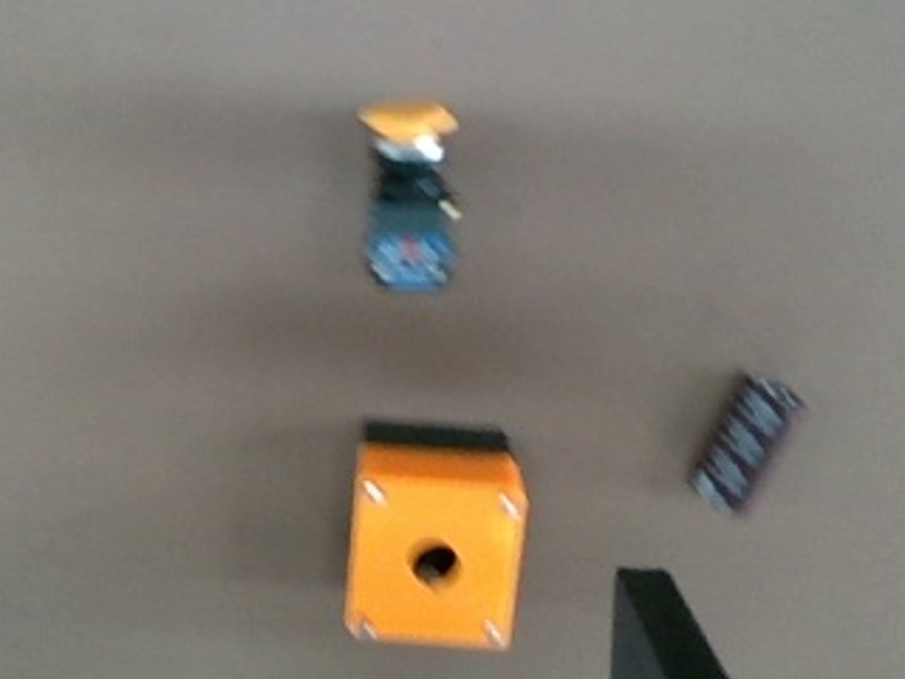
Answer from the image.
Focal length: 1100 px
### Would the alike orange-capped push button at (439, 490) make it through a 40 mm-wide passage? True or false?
false

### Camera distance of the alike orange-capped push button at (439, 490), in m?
approx. 0.474 m

